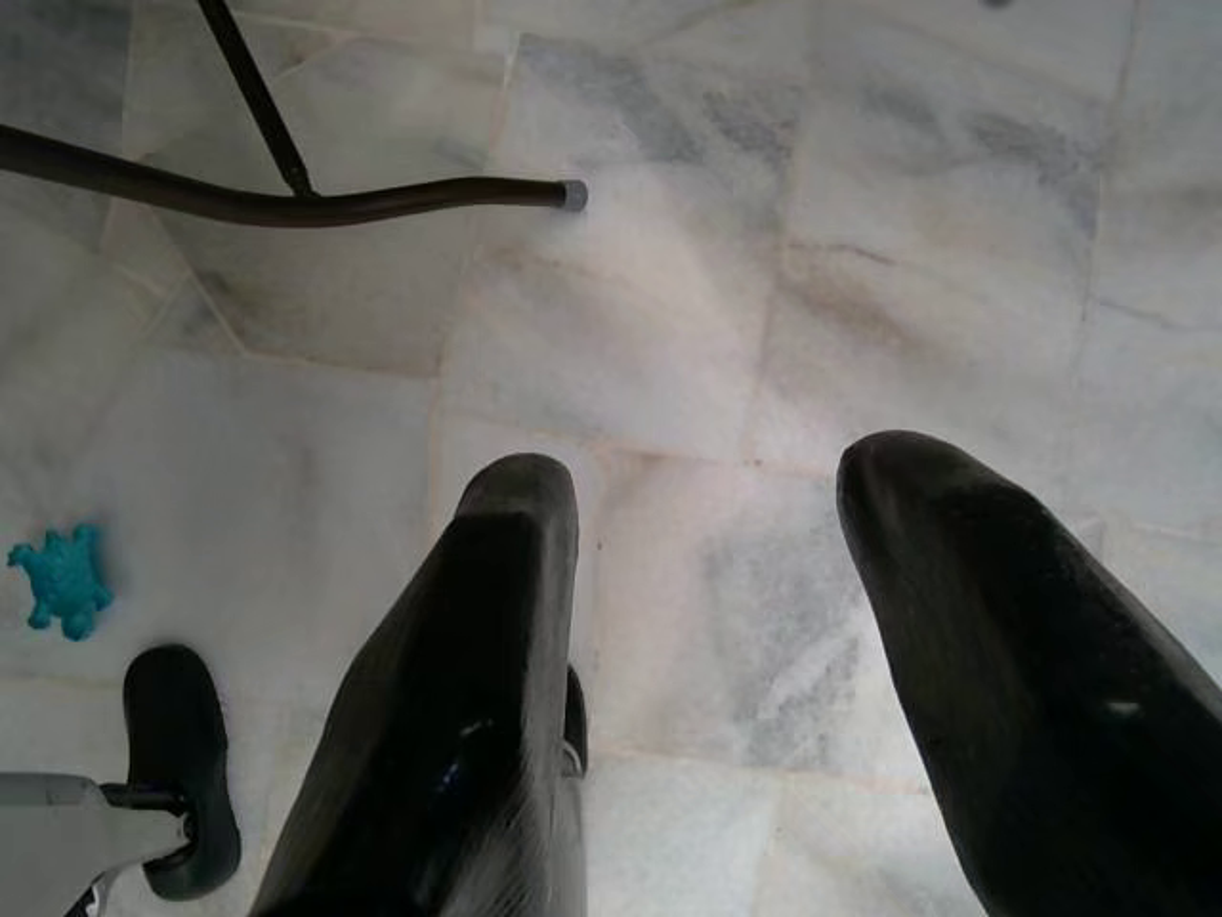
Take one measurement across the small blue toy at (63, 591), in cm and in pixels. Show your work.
Real size ≈ 9.2 cm
Endpoints: (50, 531), (75, 641)
Apparent size = √((75 - 50)² + (641 - 531)²) = 113 px
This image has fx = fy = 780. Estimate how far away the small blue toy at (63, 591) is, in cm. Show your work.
Distance from the camera = focal length · real size / apparent size = 780 · 9.2 / 113 = 63.5 cm
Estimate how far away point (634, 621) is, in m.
0.655
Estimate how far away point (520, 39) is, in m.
0.710
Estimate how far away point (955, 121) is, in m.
0.719
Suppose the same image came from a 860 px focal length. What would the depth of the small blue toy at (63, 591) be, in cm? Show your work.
Distance from the camera = focal length · real size / apparent size = 860 · 9.2 / 113 = 70.0 cm
